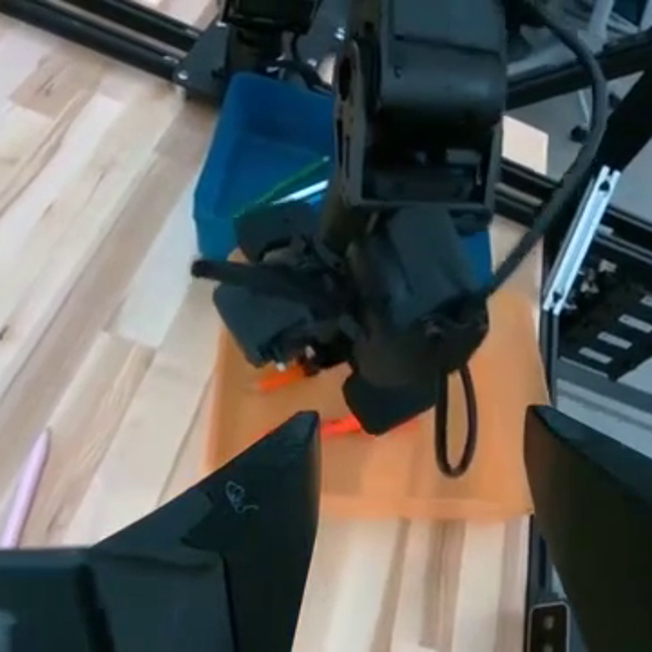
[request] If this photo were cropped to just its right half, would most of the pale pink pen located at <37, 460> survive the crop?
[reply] no
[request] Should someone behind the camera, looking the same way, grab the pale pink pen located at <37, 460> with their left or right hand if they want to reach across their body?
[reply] right
